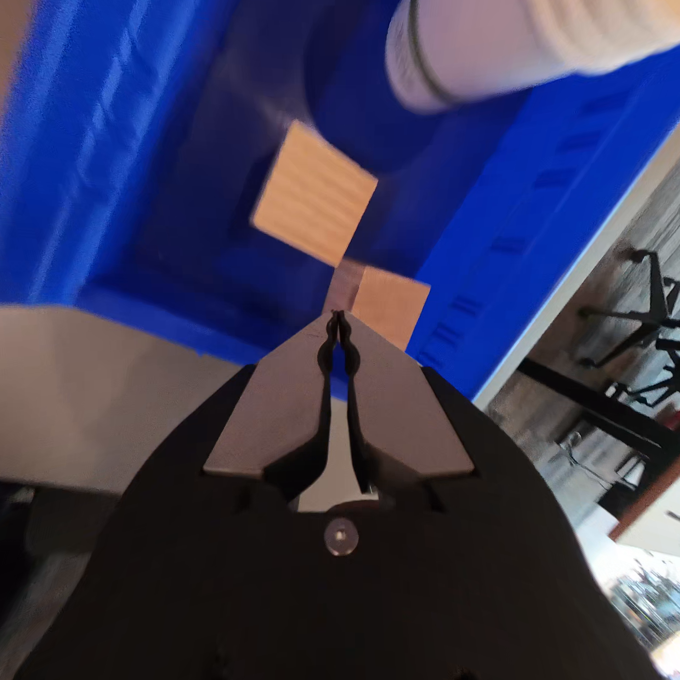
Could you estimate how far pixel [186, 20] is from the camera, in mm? Approximately 109 mm.
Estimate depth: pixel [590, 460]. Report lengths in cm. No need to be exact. Approximately 233 cm.
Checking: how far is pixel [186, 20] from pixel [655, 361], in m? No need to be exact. Approximately 3.01 m.
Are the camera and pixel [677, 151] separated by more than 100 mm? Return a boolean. True
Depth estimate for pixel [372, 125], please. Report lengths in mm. Approximately 189 mm.
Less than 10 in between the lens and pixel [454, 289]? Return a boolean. True
